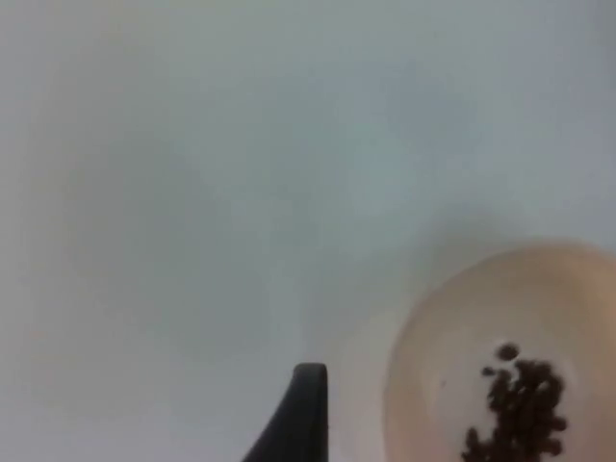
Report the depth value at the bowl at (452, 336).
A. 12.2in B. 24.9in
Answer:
A.
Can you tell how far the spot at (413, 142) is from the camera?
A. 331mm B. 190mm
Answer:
A.
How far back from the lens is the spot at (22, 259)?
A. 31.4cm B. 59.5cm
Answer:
A.
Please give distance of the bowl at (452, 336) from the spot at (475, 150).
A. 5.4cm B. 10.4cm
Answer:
B.
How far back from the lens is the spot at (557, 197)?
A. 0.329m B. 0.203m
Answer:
A.
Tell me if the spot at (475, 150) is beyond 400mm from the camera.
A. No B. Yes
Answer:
A.
